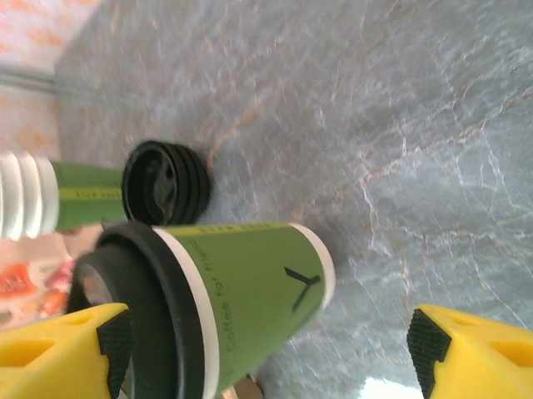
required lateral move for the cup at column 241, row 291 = Left
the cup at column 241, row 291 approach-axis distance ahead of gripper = 33 mm
